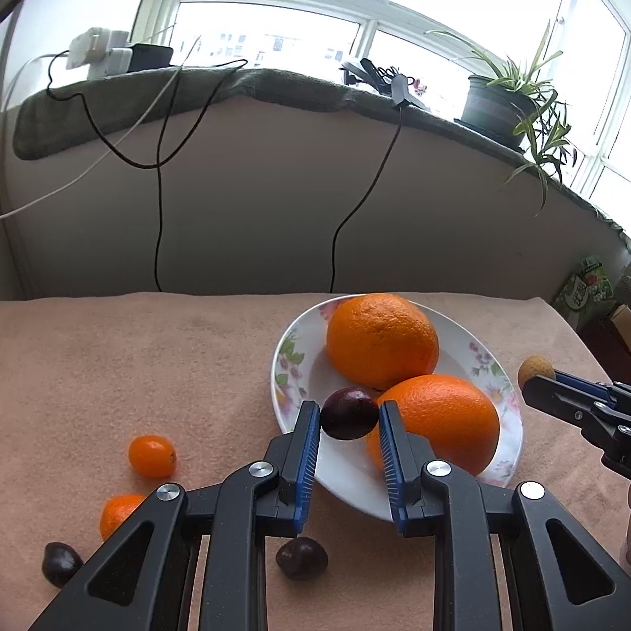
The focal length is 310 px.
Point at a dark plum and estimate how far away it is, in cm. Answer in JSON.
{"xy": [349, 414], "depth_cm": 11.5}
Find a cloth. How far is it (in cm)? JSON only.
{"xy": [104, 358], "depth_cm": 17.0}
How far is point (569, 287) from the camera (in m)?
0.701
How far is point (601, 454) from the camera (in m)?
0.222
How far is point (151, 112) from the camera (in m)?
0.214
